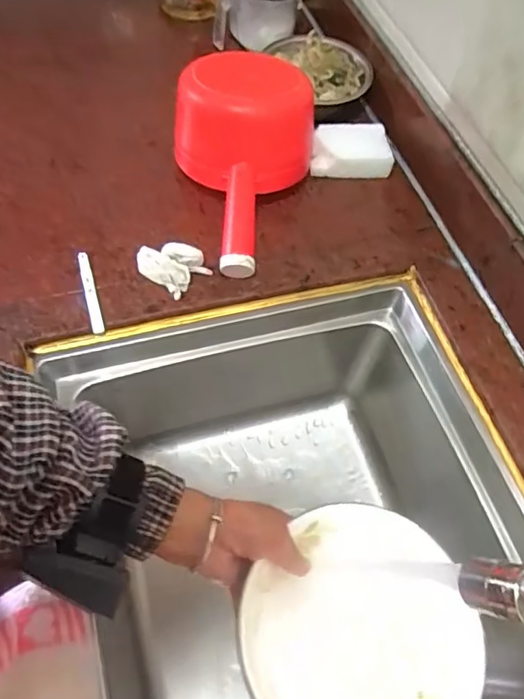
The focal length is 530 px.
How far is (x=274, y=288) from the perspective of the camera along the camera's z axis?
1.915 ft

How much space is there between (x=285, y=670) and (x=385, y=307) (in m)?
0.38

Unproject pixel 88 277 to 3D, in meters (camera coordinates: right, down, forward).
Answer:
(-0.186, -0.077, 0.568)

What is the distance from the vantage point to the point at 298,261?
1.990ft

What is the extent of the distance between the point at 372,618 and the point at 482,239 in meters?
0.41

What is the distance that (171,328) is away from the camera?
1.834 feet

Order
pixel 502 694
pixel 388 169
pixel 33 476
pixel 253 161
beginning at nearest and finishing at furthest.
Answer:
pixel 33 476
pixel 502 694
pixel 253 161
pixel 388 169

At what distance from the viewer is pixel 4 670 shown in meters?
0.37

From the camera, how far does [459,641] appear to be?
0.40m

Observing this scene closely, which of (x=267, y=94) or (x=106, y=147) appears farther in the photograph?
(x=106, y=147)

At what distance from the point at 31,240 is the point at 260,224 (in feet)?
0.86

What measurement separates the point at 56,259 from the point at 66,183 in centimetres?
14.6

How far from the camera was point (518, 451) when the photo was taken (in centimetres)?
50.6

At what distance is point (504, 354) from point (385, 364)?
0.19m

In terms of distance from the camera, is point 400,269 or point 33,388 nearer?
point 33,388

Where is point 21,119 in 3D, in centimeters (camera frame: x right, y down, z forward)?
(-33.6, -32.1, 73.9)

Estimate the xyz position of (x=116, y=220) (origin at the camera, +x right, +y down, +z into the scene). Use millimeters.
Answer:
(-173, -153, 630)

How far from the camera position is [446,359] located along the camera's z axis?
0.57 metres

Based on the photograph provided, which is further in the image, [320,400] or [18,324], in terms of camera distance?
[320,400]

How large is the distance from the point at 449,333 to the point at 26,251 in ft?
1.57

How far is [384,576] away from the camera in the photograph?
428mm

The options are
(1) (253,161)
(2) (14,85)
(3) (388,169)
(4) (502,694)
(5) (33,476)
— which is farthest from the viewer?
(2) (14,85)

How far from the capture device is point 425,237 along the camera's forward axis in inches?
25.28
